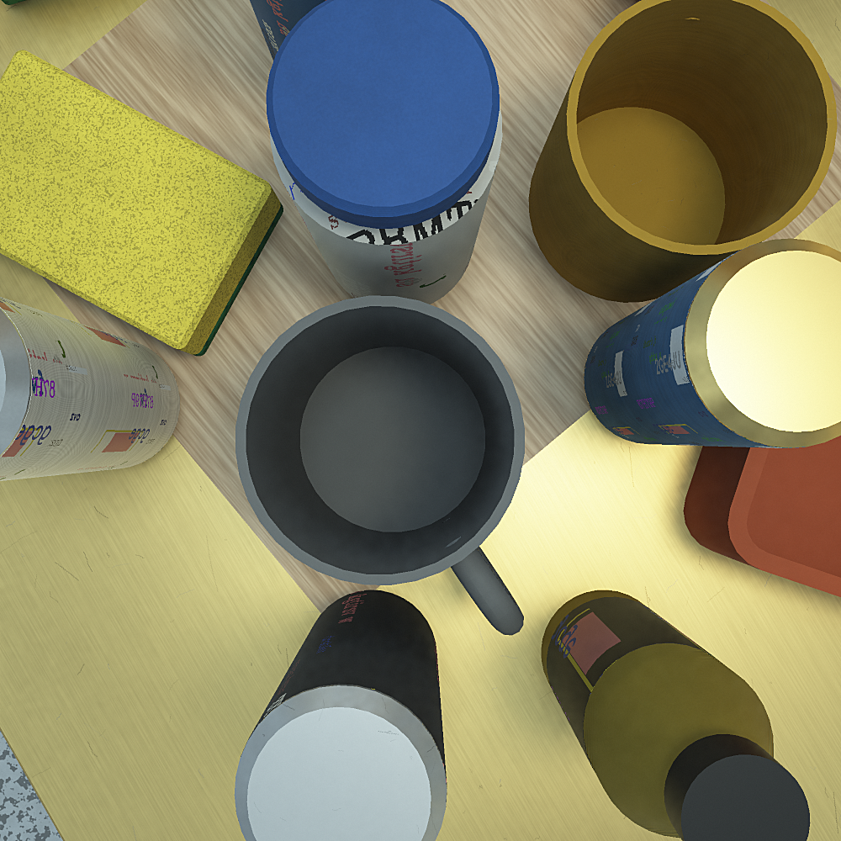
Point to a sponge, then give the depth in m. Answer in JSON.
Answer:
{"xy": [124, 206], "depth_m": 0.303}

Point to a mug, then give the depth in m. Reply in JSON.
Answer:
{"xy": [384, 446], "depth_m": 0.327}

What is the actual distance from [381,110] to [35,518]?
9.19 inches

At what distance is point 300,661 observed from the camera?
0.242 meters

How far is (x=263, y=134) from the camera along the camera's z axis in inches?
13.16

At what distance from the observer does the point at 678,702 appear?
0.215 m

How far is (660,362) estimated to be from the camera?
223 millimetres

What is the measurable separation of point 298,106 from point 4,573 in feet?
0.791

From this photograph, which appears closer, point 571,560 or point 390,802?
point 390,802

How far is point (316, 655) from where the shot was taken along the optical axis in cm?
23.6

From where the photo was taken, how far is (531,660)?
330 mm

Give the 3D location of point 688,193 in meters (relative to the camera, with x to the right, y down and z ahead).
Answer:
(0.110, -0.094, 0.330)

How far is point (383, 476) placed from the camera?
0.327 metres

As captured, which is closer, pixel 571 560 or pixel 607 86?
pixel 607 86

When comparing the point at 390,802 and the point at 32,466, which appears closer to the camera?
the point at 390,802

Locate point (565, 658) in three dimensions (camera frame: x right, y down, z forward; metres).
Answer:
(0.052, 0.085, 0.284)

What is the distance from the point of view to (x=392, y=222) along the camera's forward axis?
201 millimetres

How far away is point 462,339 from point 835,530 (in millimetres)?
195

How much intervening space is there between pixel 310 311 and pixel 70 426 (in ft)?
0.412
